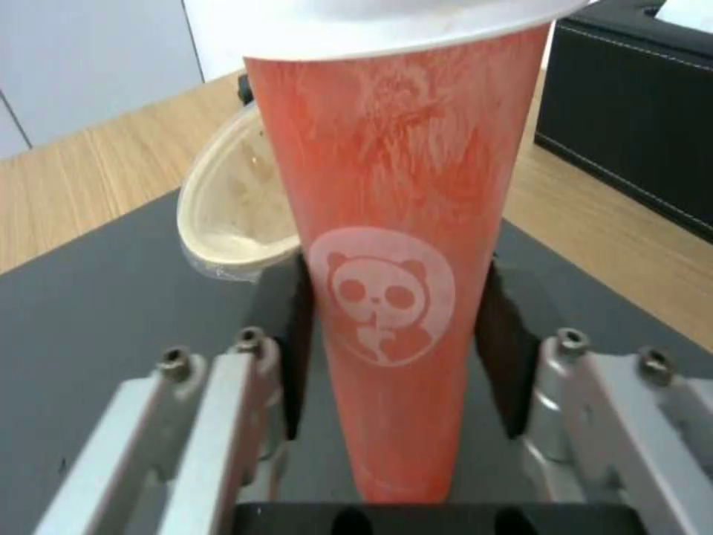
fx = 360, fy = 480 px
the surface at column 396, row 368 camera distance: 9.9 cm
sensor-to-surface at column 564, row 148 distance: 34.7 cm
less depth (the surface at column 68, row 405 vs the surface at column 590, row 223): the surface at column 68, row 405
3D distance between the surface at column 675, row 80 and the surface at column 564, row 148: 9.3 cm
depth at the surface at column 665, row 49: 26.6 cm
closer to camera (the surface at column 420, row 403 vs the surface at column 675, row 80): the surface at column 420, row 403
